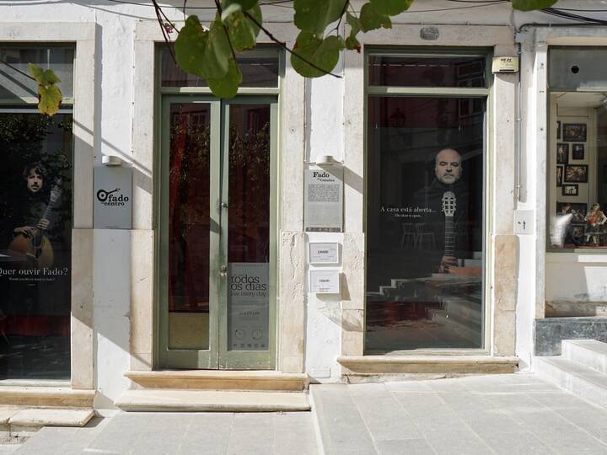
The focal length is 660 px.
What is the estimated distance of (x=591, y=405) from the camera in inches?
210

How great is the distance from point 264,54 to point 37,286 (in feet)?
10.5

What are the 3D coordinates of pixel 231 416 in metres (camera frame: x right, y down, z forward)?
(-0.64, 1.69, 5.93)

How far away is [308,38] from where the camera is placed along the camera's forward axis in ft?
7.76

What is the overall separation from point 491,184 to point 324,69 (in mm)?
4455

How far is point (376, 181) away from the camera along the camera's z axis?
258 inches

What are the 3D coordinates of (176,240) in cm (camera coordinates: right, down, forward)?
(-126, 13, 659)

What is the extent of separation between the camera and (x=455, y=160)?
6.66 metres

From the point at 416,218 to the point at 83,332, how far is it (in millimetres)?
3440

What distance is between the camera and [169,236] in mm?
6582

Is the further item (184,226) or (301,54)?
(184,226)

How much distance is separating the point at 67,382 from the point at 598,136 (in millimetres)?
5878

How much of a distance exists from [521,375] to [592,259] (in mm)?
1396

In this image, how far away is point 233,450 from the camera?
16.9ft

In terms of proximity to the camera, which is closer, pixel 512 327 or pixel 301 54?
pixel 301 54

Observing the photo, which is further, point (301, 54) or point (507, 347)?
point (507, 347)

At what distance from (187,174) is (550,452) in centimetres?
407

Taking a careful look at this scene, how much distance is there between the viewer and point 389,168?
259 inches

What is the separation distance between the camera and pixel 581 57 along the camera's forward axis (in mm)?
6598

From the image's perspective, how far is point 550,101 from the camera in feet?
21.7

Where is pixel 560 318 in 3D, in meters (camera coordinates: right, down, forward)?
(2.47, 0.88, 6.38)
